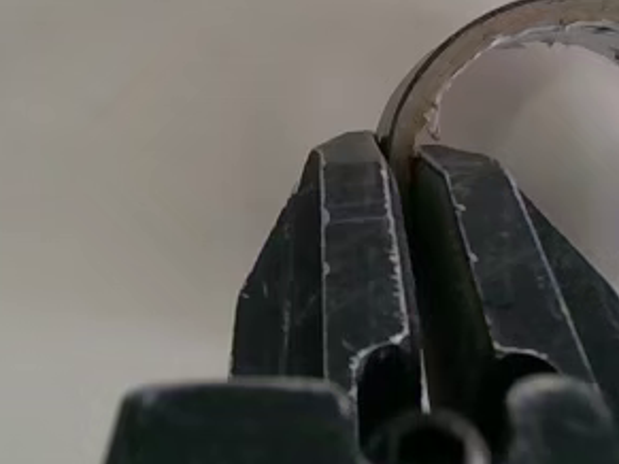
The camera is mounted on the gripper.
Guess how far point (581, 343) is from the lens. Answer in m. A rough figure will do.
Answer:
0.07
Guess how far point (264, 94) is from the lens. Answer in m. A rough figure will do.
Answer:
0.13
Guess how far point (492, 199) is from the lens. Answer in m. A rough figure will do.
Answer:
0.08
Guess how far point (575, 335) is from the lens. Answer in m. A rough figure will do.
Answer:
0.07
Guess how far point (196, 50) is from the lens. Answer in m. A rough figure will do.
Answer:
0.13
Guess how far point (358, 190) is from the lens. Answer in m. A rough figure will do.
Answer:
0.08
